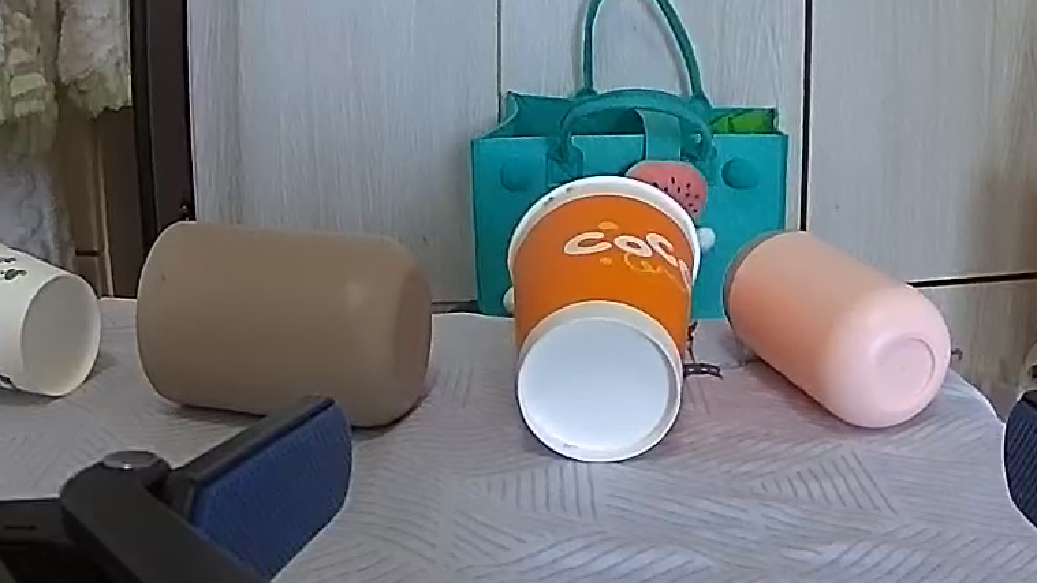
> If the robot pushed the orange cup near <604, 322> sideways toward the pink cup near <840, 326>, would it push to the right or left, as seen by the camera?
right
> Which edge should a side-to-side scan start from, left or right, if the pink cup near <840, 326> is meant to come after the tan cup near <282, 318>?
left
> If the orange cup near <604, 322> and the tan cup near <282, 318> swapped places, on which side of the tan cup near <282, 318> would the orange cup near <604, 322> then be in the image, right or left?
left
